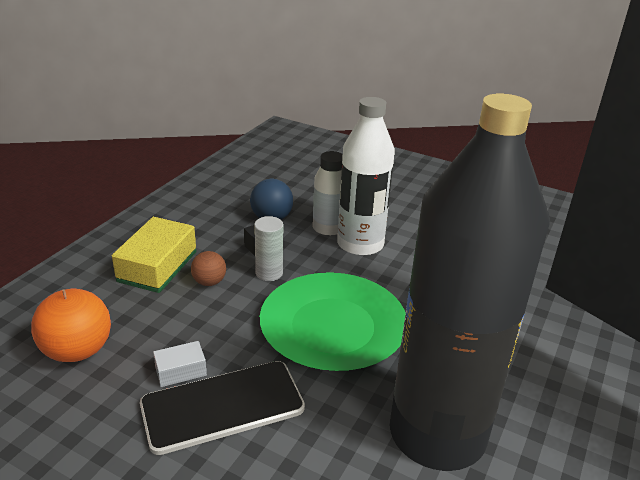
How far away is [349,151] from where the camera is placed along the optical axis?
2.423 ft

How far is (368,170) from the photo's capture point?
0.737 meters

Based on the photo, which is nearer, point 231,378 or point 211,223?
point 231,378

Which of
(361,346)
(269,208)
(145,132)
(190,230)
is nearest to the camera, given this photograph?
(361,346)

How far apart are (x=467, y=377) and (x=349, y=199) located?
33.0 cm

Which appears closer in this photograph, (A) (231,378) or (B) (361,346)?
(A) (231,378)

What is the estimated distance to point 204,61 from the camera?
2.995 meters

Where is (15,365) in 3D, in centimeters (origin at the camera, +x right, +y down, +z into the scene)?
(-29.6, 12.2, 62.7)

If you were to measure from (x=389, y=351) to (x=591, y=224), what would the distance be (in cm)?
22.3

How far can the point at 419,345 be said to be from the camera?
0.490 meters

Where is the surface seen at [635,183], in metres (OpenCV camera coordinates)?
(0.261, -0.047, 0.533)

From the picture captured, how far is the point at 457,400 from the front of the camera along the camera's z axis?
49.7 cm

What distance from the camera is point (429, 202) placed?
0.444 m

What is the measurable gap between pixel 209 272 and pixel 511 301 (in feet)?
1.215

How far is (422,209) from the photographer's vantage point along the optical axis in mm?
451

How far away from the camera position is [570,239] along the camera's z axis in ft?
1.968

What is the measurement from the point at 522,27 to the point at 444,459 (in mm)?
3041
